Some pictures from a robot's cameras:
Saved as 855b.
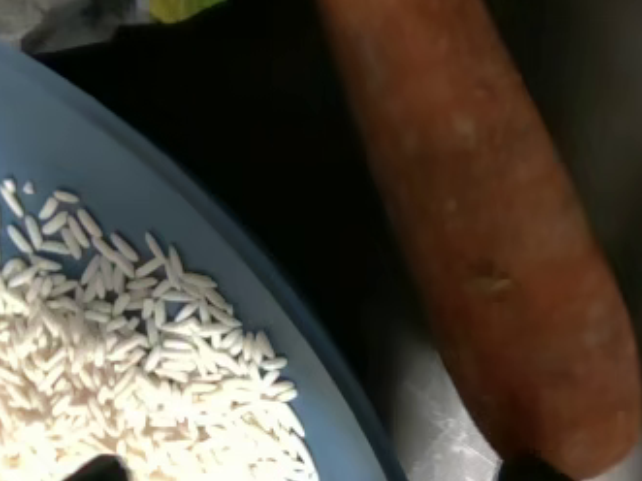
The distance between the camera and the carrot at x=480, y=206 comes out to 9 cm.
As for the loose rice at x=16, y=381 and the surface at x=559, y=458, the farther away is the loose rice at x=16, y=381.
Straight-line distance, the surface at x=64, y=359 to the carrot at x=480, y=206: 8 cm.
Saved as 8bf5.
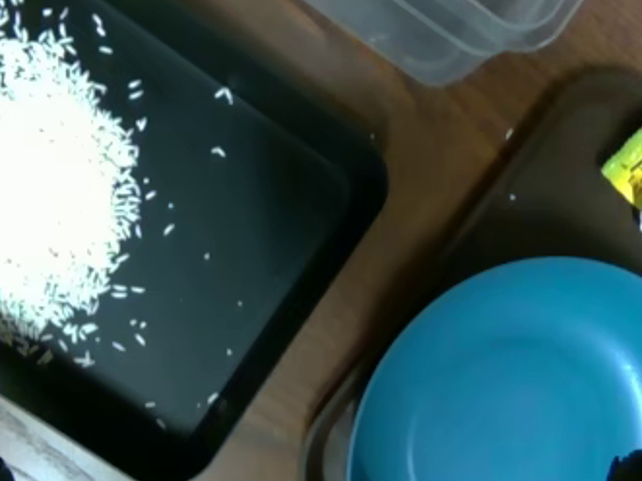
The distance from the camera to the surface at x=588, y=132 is 36 cm.
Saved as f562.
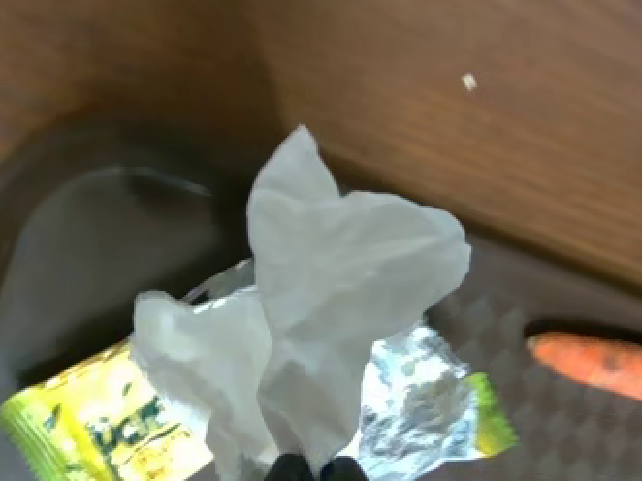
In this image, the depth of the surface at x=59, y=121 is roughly 20 cm.
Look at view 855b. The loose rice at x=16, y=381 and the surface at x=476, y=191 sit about 9 cm from each other.
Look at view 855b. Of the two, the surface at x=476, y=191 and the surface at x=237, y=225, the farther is the surface at x=237, y=225.
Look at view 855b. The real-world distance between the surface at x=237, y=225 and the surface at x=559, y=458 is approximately 6 cm.
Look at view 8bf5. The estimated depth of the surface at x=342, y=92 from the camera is 34 cm.
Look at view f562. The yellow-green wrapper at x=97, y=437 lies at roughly 19 cm from the camera.
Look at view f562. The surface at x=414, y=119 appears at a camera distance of 25 cm.
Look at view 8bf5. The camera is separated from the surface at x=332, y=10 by 33 cm.
